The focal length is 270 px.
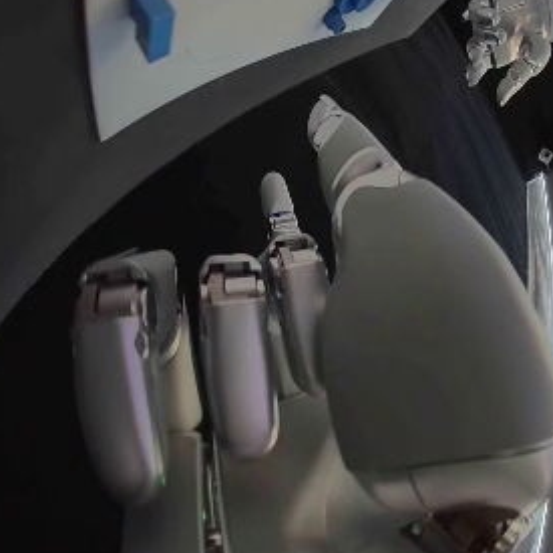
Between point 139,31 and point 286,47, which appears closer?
point 139,31

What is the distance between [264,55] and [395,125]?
2.658 feet

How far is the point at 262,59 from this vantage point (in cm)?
24.7

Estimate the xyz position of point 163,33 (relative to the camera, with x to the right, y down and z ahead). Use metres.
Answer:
(-0.053, -0.077, 0.093)

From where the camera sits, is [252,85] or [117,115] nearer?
[117,115]

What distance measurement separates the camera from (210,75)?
199 millimetres

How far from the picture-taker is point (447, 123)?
45.28 inches

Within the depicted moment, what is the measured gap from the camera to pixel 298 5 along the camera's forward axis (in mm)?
184

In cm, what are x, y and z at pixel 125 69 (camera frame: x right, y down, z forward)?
(-9.5, -9.1, 13.2)

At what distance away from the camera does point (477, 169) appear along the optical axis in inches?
49.73

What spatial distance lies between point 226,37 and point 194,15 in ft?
0.148

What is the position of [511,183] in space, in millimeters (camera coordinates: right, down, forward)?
(2055, -619, 1718)

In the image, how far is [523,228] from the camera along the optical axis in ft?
5.415

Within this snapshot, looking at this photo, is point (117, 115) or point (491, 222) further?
point (491, 222)

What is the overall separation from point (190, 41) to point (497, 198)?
1.986m

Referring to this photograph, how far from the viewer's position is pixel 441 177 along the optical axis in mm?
980

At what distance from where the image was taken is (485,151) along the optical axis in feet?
4.763

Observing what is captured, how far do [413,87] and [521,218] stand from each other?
1666mm

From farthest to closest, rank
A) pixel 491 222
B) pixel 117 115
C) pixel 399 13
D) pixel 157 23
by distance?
pixel 491 222, pixel 399 13, pixel 117 115, pixel 157 23

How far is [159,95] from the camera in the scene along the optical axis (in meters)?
0.177

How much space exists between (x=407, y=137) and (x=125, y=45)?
1017mm

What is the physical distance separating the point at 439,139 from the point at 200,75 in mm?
1256

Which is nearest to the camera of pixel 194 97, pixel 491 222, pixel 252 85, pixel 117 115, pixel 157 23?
pixel 157 23
